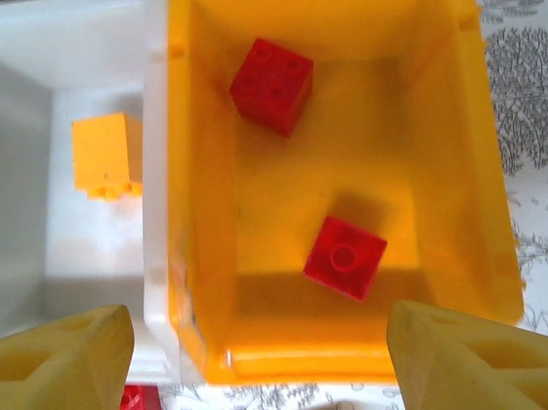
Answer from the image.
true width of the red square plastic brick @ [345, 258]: 0.031 m.
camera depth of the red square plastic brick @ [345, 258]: 0.185 m.
